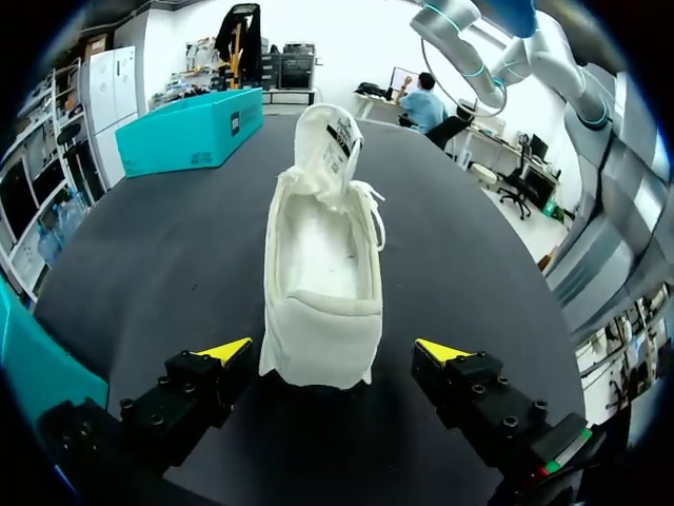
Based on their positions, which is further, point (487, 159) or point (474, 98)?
point (487, 159)

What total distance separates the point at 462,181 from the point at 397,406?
0.574 m

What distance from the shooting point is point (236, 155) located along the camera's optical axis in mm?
433

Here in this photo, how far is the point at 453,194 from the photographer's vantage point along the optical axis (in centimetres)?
43.8

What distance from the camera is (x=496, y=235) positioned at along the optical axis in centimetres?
35.9

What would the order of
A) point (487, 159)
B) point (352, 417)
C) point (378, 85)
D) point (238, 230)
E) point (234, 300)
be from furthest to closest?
point (487, 159)
point (378, 85)
point (238, 230)
point (234, 300)
point (352, 417)

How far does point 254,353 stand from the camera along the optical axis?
0.556 ft

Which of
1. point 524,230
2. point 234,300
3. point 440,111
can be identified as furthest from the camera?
point 524,230

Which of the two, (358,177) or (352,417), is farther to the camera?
(358,177)

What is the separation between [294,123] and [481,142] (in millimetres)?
3400

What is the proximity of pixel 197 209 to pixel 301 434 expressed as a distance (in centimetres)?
32.2

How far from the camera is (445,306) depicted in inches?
9.10

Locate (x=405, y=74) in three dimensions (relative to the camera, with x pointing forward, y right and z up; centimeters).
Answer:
(202.5, 91.2, 237.1)

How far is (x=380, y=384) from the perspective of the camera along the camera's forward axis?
0.167 m

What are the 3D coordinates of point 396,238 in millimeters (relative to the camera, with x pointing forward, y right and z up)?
(297, 84, 27)

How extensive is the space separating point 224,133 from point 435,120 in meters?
2.178

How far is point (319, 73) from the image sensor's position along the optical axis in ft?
6.974

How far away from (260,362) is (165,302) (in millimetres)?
126

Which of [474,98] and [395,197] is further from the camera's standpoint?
[474,98]

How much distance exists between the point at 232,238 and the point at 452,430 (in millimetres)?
320

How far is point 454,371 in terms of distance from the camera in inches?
2.57

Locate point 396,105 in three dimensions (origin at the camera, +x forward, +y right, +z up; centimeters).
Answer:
(208.8, 71.7, 178.3)

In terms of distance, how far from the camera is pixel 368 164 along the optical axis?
1.513 feet
